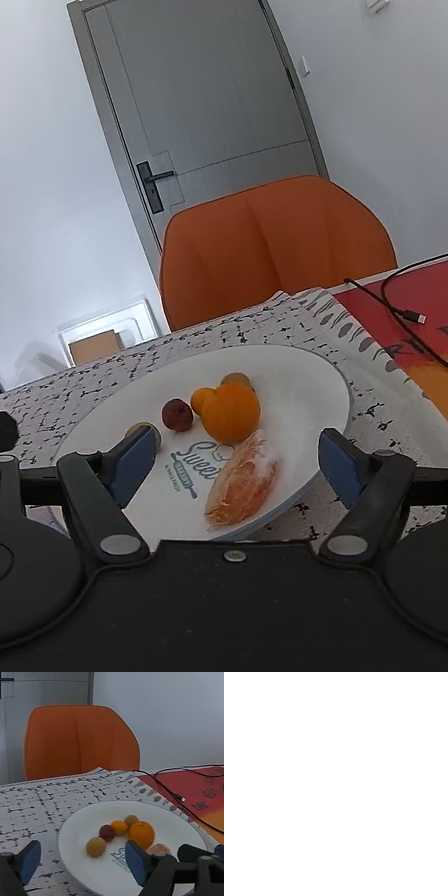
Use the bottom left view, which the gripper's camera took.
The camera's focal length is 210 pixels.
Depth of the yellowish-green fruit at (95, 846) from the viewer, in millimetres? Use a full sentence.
The scene depth at the yellowish-green fruit at (95, 846) is 278 mm.
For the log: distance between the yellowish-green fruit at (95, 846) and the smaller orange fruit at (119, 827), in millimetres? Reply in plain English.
Straight-line distance, the yellowish-green fruit at (95, 846) to the smaller orange fruit at (119, 827): 58 mm.
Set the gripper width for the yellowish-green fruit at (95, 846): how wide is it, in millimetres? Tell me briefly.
The yellowish-green fruit at (95, 846) measures 30 mm across.
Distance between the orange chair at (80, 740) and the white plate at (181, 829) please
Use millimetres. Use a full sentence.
A straight line from the orange chair at (80, 740) to the white plate at (181, 829) would be 595 mm long.
